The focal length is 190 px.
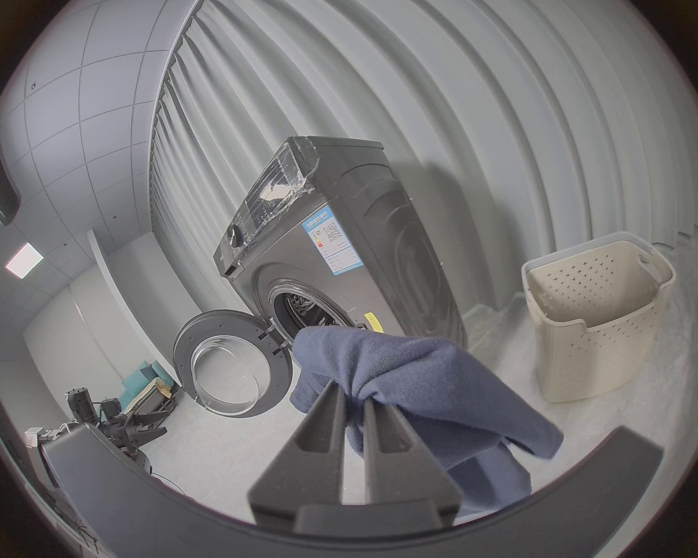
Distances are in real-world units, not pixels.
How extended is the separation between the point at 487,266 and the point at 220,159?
1.61 m

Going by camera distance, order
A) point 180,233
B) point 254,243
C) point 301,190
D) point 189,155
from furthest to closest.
point 180,233 → point 189,155 → point 254,243 → point 301,190

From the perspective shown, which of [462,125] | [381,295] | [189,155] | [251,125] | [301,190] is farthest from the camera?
[189,155]

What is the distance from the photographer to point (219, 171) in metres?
1.05

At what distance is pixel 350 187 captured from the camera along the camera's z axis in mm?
323

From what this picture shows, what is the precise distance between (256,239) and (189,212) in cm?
190.2

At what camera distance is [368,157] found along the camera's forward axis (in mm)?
420

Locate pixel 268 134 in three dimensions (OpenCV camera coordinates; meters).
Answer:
(-0.398, -0.711, 0.772)

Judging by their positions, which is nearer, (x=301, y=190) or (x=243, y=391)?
(x=301, y=190)

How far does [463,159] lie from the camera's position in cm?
54.2

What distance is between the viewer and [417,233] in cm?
51.5

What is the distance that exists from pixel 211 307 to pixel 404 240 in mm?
3310

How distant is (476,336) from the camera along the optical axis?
715mm

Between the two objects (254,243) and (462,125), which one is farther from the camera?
(462,125)

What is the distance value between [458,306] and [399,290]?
627 millimetres

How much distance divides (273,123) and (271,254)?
821 mm

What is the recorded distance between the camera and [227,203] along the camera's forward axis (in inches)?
47.10

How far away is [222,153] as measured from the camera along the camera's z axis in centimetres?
94.8

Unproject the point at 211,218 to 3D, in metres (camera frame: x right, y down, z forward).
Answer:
(-1.170, -0.508, 1.388)

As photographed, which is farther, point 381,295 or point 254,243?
point 254,243

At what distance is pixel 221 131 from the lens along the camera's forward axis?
0.89m

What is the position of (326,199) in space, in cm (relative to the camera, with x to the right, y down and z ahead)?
(-3.3, -12.0, 27.6)

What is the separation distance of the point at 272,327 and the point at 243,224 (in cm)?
38.7
